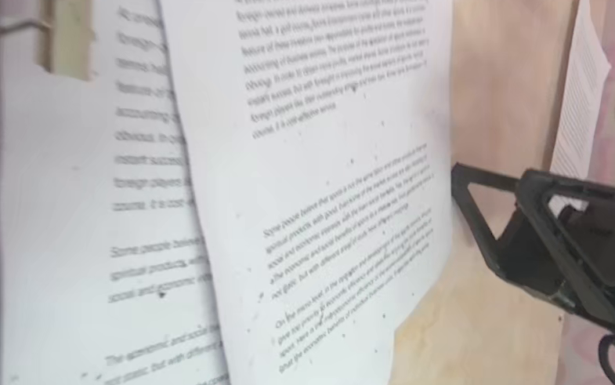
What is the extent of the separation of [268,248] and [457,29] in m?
0.200

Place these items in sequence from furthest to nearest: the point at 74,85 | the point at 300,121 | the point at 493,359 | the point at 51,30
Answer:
1. the point at 493,359
2. the point at 300,121
3. the point at 74,85
4. the point at 51,30

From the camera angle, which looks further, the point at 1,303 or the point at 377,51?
the point at 377,51

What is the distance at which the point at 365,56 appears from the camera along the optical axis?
9.75 inches

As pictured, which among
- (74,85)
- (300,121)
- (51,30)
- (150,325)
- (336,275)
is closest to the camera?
(51,30)

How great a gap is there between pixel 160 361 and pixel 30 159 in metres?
0.076

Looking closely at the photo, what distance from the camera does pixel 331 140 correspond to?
234 mm

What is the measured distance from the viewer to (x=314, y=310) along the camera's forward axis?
239mm

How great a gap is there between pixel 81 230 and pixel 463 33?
27.0 centimetres

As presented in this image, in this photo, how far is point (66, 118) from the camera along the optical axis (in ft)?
0.458

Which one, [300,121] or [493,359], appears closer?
[300,121]

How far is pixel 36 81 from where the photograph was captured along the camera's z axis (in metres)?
0.131

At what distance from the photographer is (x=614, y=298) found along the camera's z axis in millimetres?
267

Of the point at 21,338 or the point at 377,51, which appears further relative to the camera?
the point at 377,51

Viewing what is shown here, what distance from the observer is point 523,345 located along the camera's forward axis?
53.5 cm

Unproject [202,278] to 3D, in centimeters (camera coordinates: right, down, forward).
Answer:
(-3.7, 2.8, 18.7)

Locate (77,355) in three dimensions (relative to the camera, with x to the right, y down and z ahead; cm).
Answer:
(-6.5, 4.3, 15.0)

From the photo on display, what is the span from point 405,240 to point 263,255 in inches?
4.69

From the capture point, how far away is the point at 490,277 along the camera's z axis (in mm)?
429

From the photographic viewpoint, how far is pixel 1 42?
0.127 m

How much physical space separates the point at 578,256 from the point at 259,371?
17.4 cm

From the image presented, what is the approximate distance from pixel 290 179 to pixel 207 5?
72 mm

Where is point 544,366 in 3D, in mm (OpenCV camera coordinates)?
(284, 195, 624)
